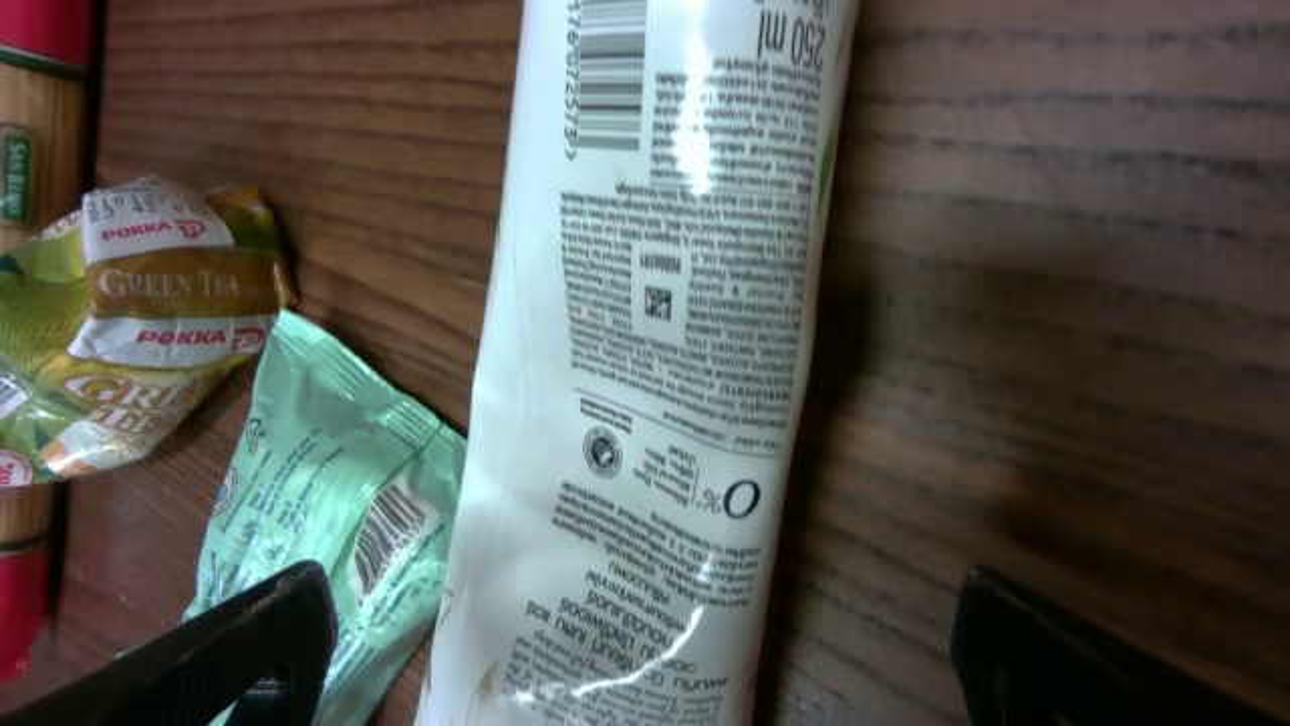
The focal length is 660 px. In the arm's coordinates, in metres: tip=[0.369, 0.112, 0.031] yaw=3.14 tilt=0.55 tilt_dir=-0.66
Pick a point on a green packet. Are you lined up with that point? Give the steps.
Green packet: at (343, 480)
Where the gripper would land: (656, 582)
Gap right in the picture ≈ -0.088 m
Gap up in the picture ≈ 0.000 m
Picture right, in the arm's axes = (cos(yaw), sin(yaw)) = (cos(3.14), sin(3.14)) = (-1.000, 0.002)
Picture up, in the arm's axes = (-sin(yaw), cos(yaw)) = (-0.002, -1.000)
Move = gap right × picture right + gap up × picture up = -0.088 × (-1.000, 0.002) + 0.000 × (-0.002, -1.000) = (0.088, 0.000) m
Goal = tip + move = (0.369, 0.112) + (0.088, 0.000) = (0.457, 0.112) m
Length of the move = √(0.088² + 0.000²) = 0.088 m
Lined up (within 0.02 m)? 0.088 ≥ 0.02, so no
